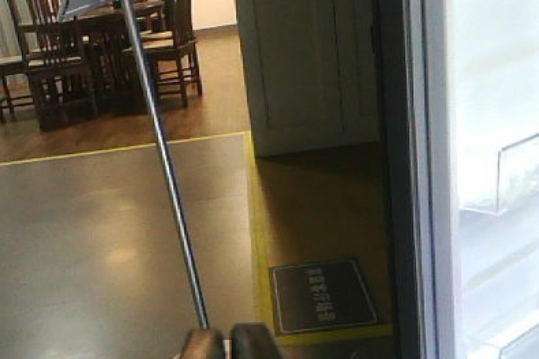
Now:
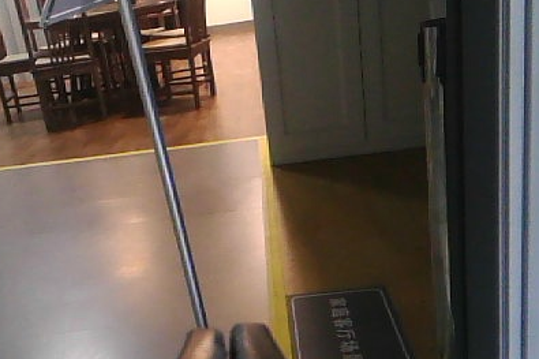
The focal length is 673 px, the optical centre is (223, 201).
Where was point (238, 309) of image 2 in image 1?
[225, 279]
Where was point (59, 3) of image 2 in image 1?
[71, 5]
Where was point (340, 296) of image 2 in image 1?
[316, 267]
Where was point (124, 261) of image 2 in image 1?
[118, 243]
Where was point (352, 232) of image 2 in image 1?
[328, 214]
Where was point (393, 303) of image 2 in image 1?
[363, 272]
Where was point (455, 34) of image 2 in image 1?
[376, 17]
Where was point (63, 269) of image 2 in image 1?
[63, 251]
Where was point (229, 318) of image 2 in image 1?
[218, 288]
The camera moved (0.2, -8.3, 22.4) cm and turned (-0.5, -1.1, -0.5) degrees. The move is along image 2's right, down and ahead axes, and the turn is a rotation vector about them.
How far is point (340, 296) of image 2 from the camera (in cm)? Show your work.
Same point in image 1: (316, 267)
Lens distortion: small
Without the rotation = (316, 267) rotated by (0.5, 1.1, 0.5) degrees = (329, 262)
Shift in y = 262 − 296 = -34 px
Pixels from centre = 262 − 201 = 61 px
Depth = (focal length × move down − pixels from centre × move ahead) / shift = (673 × (-8.3) − 61 × 22.4) / (-34) = (-5585.9 − 1366.4) / (-34) = -6952.3 / (-34) = 204.5 cm
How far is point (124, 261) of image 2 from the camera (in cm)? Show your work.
Same point in image 1: (118, 243)
Lens distortion: small
Without the rotation = (118, 243) rotated by (0.5, 1.1, 0.5) degrees = (131, 236)
Shift in y = 236 − 261 = -25 px
Pixels from centre = 236 − 201 = 35 px
Depth = (focal length × move down − pixels from centre × move ahead) / shift = (673 × (-8.3) − 35 × 22.4) / (-25) = (-5585.9 − 784) / (-25) = -6369.9 / (-25) = 254.8 cm
